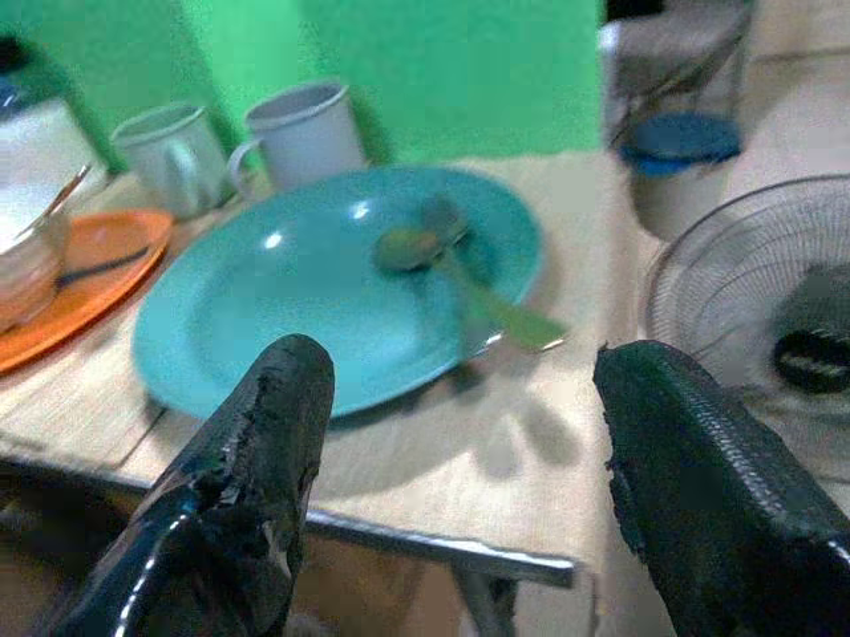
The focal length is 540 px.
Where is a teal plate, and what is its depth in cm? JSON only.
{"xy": [331, 285], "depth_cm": 32.6}
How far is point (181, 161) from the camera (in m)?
0.452
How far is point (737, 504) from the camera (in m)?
0.060
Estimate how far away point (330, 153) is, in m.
0.408
